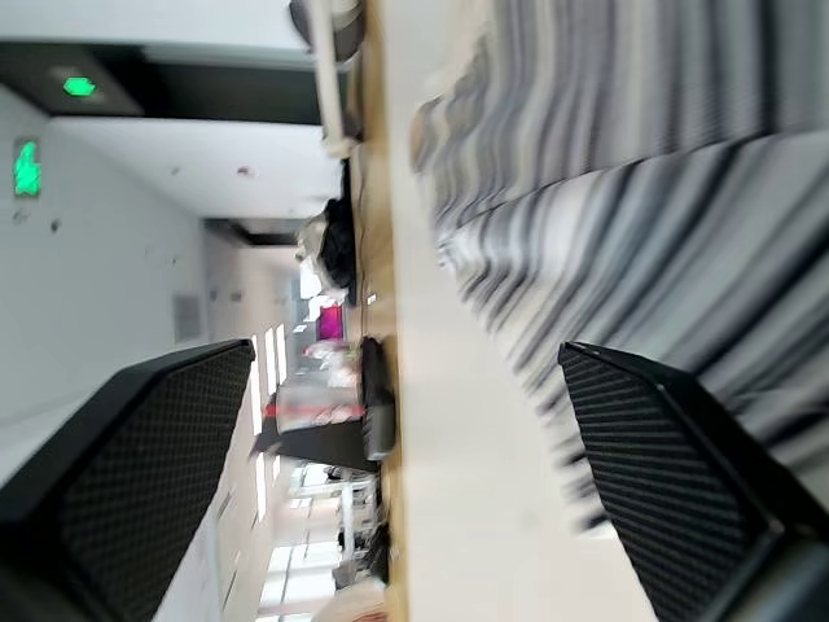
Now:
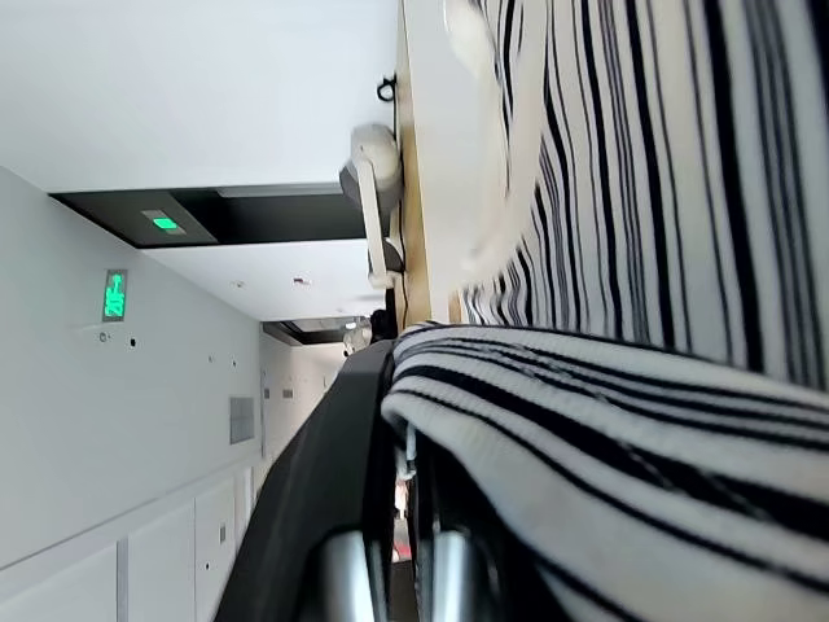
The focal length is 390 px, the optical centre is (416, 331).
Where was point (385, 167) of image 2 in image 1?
[343, 1]
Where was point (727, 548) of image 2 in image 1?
moved
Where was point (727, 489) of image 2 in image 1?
moved
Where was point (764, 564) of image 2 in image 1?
moved
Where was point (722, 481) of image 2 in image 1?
moved
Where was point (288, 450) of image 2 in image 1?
on the gripper
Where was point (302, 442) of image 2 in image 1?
on the gripper
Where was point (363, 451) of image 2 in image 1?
on the gripper
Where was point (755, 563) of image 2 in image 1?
moved
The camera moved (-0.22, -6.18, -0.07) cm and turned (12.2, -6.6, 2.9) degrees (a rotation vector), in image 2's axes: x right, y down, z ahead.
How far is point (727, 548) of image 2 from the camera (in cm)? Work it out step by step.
Same point in image 1: it moved, so can't triangulate
Depth by eye ≈ 6.3 cm
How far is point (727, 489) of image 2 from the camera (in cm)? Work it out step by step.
Same point in image 1: it moved, so can't triangulate
Depth by eye ≈ 6.6 cm
